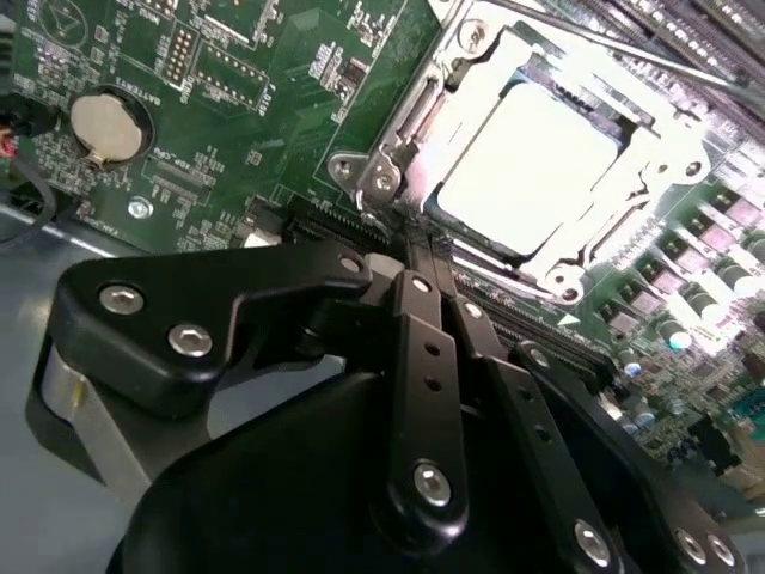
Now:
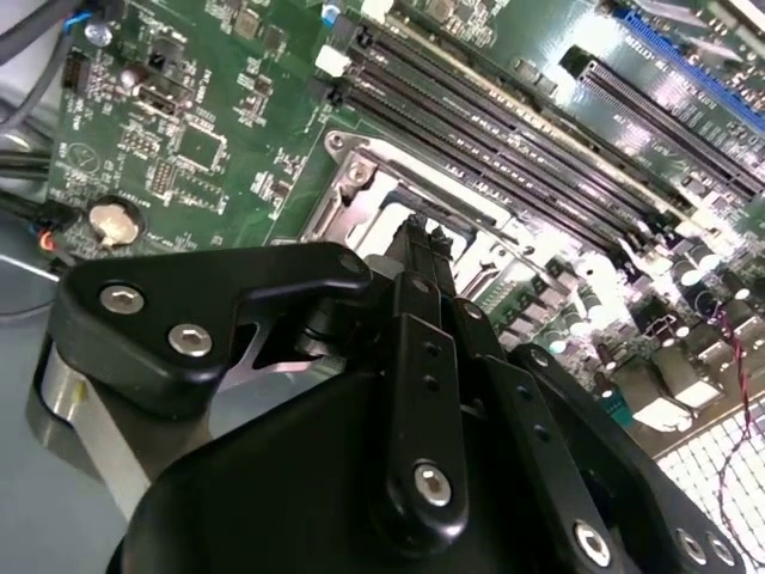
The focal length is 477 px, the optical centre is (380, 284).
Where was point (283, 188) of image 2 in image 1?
[357, 70]
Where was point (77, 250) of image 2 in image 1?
[53, 177]
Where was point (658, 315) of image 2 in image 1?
out of view
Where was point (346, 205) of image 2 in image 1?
[450, 90]
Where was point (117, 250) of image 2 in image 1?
[111, 171]
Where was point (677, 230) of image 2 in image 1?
out of view
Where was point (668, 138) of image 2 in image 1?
out of view
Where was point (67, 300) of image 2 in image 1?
on the gripper
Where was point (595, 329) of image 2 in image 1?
[759, 290]
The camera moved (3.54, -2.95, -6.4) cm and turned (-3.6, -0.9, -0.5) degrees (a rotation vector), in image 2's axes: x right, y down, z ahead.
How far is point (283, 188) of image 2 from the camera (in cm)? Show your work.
Match in image 1: (357, 70)
Lens distortion: small
Corrected for the turn = (357, 70) rotated by (3.6, 0.9, 0.5) degrees = (366, 33)
Parallax in y = 33 - 188 = -155 px
Pixels from centre = 33 - 284 = -251 px
Depth = (focal length * move down - pixels from centre * move ahead) / parallax = (477 * (-2.95) - (-251) * (-6.4)) / (-155) = (-1407.15 - 1606.4) / (-155) = -3013.55 / (-155) = 19.4 cm
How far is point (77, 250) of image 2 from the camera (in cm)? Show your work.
Match in image 1: (53, 177)
Lens distortion: small
Corrected for the turn = (53, 177) rotated by (3.6, 0.9, 0.5) degrees = (60, 143)
Parallax in y = 143 - 250 = -107 px
Pixels from centre = 143 - 284 = -141 px
Depth = (focal length * move down - pixels from centre * move ahead) / parallax = (477 * (-2.95) - (-141) * (-6.4)) / (-107) = (-1407.15 - 902.4) / (-107) = -2309.55 / (-107) = 21.6 cm
